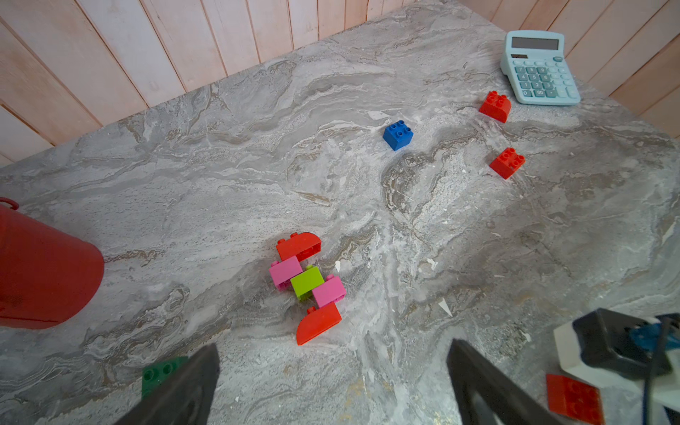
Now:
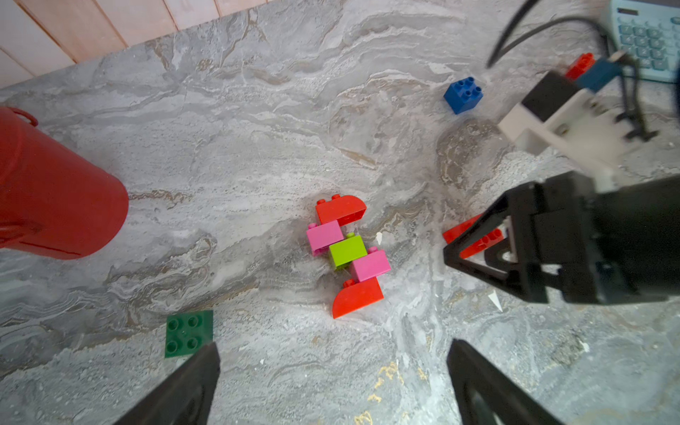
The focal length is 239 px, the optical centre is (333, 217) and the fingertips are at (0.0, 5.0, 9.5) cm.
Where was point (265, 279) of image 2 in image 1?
[236, 319]
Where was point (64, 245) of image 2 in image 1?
[41, 314]
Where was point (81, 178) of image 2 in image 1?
[58, 250]
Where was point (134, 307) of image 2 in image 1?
[110, 365]
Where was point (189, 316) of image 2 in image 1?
[164, 364]
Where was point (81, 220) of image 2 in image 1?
[58, 288]
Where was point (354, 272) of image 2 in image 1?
[315, 300]
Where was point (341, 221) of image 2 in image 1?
[301, 256]
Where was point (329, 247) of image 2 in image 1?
[290, 280]
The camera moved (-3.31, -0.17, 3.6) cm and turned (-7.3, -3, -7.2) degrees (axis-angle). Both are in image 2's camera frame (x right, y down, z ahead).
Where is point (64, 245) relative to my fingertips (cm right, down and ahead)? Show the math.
Match in image 1: (41, 314)
Lens distortion: small
With the camera's turn undone = (41, 314) rotated by (7.3, 3, 7.2) degrees = (72, 243)
Parallax in x = 72 - 64 = 8 px, too small to triangulate
Depth: about 20.7 cm
Right of the camera: about -23.5 cm
Down from the camera: about 2.2 cm
From the fingertips = (right, down, depth) - fingertips = (-23.5, 2.2, 20.7) - (0.0, 5.0, 9.5) = (-23.5, -2.8, 11.2) cm
If I closed now, would that point be between the fingertips? no
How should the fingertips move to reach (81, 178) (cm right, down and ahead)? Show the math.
Match in image 1: (58, 250)
Lens distortion: small
With the camera's turn undone = (58, 250) rotated by (7.3, 3, 7.2) degrees = (86, 187)
Parallax in y = 187 - 178 = 9 px, too small to triangulate
Depth: about 20.5 cm
Right of the camera: about -21.8 cm
Down from the camera: about -3.2 cm
From the fingertips = (right, down, depth) - fingertips = (-21.8, -3.2, 20.5) - (0.0, 5.0, 9.5) = (-21.8, -8.2, 11.0) cm
If I closed now, would that point be between the fingertips? no
